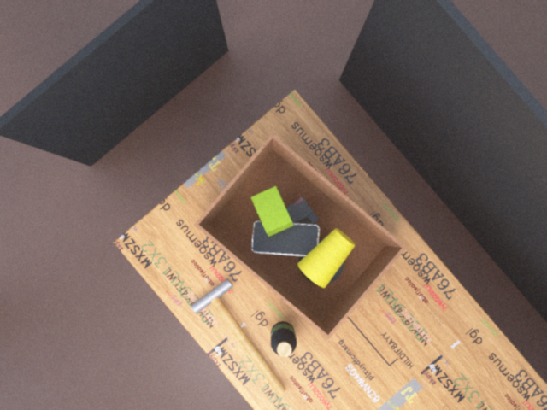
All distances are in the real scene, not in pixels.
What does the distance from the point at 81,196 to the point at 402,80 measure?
1164 mm

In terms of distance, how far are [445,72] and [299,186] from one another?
451mm

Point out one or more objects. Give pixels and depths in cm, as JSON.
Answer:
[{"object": "hammer", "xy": [238, 330], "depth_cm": 167.3}, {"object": "bottle", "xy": [283, 338], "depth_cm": 151.9}]

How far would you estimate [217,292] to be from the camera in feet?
5.495

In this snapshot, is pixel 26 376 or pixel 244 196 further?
pixel 26 376

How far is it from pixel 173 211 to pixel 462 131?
0.725 m

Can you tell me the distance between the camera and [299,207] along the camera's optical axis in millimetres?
1627

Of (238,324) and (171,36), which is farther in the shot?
(171,36)

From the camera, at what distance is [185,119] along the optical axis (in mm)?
2337

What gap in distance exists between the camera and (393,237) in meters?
1.486

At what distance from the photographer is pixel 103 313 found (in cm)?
231.4

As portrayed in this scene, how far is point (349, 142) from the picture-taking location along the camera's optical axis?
7.659 ft

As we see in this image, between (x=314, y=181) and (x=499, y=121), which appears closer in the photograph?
(x=499, y=121)

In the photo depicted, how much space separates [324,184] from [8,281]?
1302 millimetres

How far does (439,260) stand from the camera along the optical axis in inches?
67.11

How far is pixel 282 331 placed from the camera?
155.0cm

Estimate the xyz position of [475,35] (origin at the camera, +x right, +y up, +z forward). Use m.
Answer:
(0.367, 0.308, 1.256)

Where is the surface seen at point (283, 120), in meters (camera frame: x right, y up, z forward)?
(0.024, 0.209, 1.716)
